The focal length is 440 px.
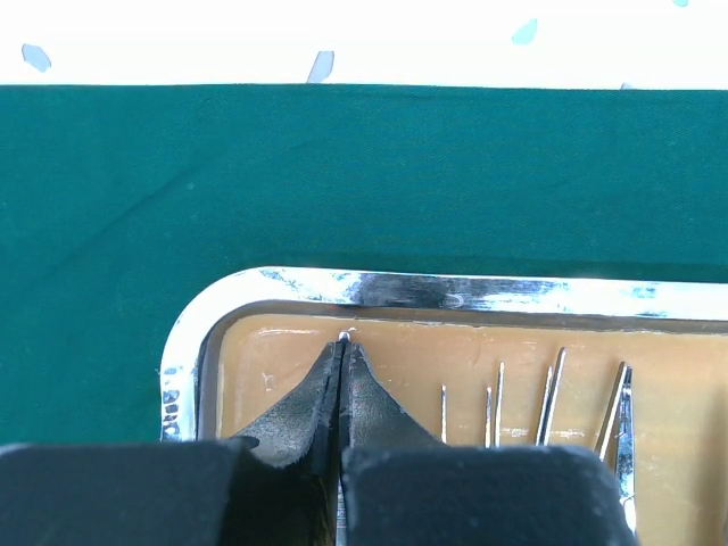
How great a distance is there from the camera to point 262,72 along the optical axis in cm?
15.5

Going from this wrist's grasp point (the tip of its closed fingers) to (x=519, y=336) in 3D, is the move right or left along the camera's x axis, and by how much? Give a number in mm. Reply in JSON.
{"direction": "right", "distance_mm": 57}

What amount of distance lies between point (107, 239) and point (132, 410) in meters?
0.06

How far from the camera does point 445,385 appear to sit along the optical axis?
14.8 centimetres

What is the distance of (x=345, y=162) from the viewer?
15.3cm

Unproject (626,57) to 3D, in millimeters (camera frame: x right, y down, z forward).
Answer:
(85, -73, 147)

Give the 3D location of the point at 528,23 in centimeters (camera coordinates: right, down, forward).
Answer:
(5.3, -8.6, 14.9)

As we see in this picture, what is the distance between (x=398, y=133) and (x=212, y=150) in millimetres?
66

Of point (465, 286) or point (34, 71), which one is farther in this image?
point (34, 71)

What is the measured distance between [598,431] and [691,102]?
113mm

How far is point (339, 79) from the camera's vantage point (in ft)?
0.50

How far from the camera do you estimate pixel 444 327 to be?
0.15m

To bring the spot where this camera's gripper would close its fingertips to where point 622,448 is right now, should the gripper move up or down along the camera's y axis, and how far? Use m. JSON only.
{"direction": "down", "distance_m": 0.031}

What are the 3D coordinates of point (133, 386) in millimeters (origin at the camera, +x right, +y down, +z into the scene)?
(-85, 39, 157)

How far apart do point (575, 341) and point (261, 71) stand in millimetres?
142

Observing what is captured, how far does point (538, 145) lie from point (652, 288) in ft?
0.19

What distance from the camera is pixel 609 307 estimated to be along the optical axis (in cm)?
13.6

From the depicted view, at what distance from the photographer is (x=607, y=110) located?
147 mm

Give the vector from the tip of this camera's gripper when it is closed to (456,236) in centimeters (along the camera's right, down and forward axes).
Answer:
(3.7, -3.8, 0.2)

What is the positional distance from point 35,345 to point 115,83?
9.9 cm

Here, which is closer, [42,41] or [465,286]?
[465,286]

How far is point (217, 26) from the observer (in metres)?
0.16

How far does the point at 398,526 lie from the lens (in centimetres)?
3.0

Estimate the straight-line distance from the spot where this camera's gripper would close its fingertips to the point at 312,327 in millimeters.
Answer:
14
